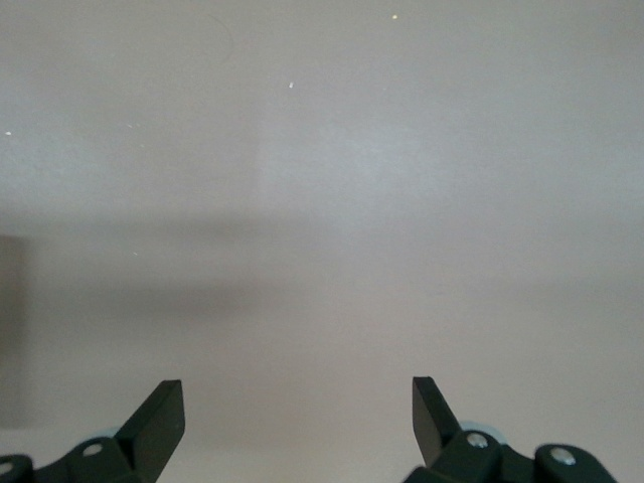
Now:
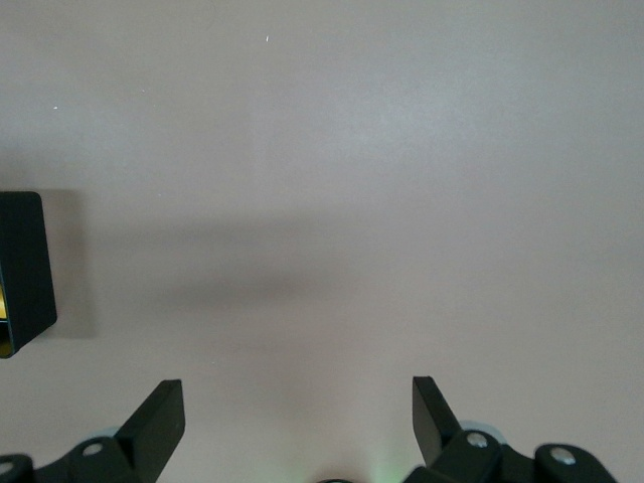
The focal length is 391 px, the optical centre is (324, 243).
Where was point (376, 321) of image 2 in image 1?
[384, 418]
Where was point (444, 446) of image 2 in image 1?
on the gripper
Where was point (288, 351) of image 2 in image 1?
[276, 450]
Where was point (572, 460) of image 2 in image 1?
on the gripper
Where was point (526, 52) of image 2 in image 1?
[573, 136]
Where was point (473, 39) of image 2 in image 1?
[520, 116]
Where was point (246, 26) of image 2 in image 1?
[267, 67]
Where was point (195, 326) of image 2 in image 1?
hidden
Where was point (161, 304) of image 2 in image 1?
[121, 387]
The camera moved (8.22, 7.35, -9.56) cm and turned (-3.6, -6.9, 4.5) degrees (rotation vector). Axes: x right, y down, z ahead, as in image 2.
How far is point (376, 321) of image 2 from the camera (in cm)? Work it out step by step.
Same point in image 1: (384, 418)
Lens distortion: small
With the camera's turn undone = (384, 418) rotated by (3.6, 6.9, -4.5) degrees = (444, 387)
Shift in x = 444 - 376 = 68 px
Pixels from centre = 444 - 324 = 120 px
Depth = (focal length * move right - pixels from centre * move ahead) / shift = (391 * 8.22 - 120 * (-9.56)) / 68 = (3214.02 - (-1147.2)) / 68 = 4361.22 / 68 = 64.1 cm
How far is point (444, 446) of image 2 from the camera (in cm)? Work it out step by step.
Same point in image 1: it moves with the camera, so can't triangulate
Depth by eye ≈ 11.3 cm
